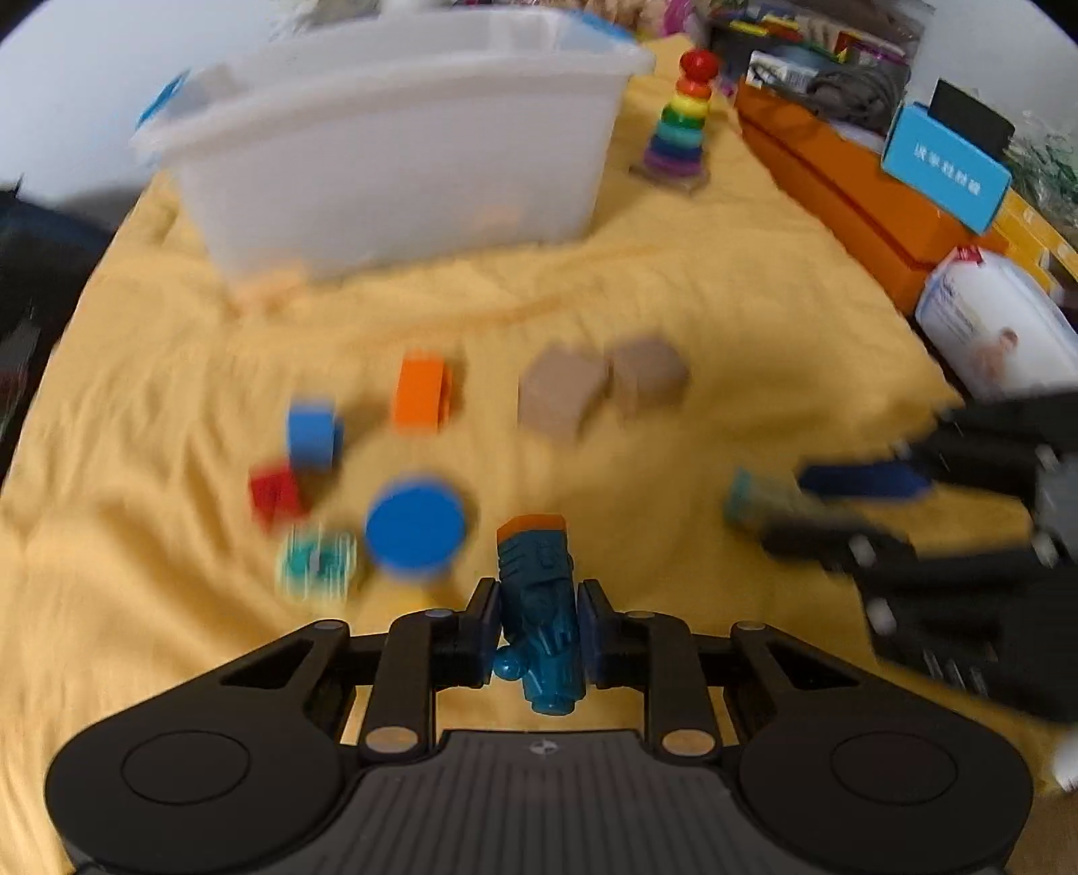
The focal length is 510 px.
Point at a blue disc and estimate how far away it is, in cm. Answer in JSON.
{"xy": [417, 521], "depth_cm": 18.2}
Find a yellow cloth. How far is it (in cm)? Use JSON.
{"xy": [136, 563], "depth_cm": 15.7}
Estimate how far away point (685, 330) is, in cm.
24.9
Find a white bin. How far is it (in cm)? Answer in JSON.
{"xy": [376, 141], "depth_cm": 18.9}
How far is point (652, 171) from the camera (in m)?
0.351
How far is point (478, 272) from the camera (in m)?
0.266
